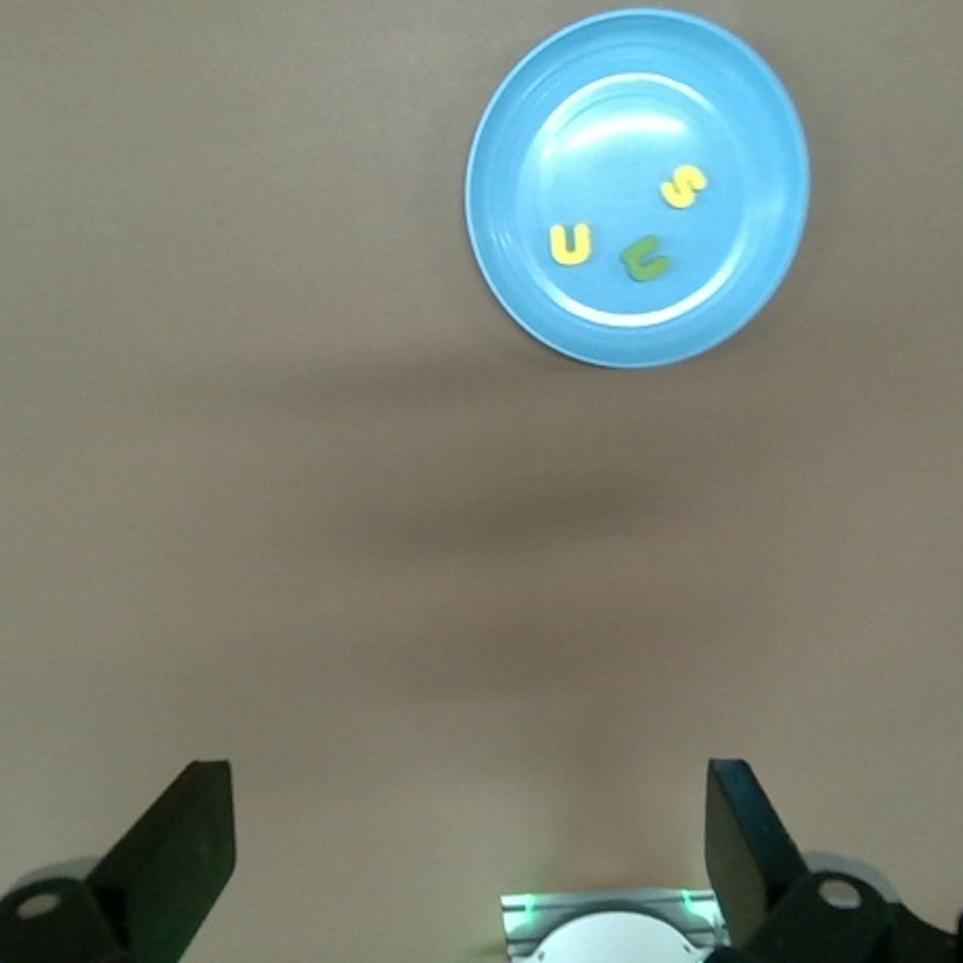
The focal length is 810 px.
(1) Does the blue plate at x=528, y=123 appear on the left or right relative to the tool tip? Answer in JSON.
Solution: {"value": "right"}
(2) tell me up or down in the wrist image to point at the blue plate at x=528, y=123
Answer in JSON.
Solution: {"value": "up"}
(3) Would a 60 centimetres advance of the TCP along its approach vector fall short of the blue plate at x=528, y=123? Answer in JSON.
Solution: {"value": false}
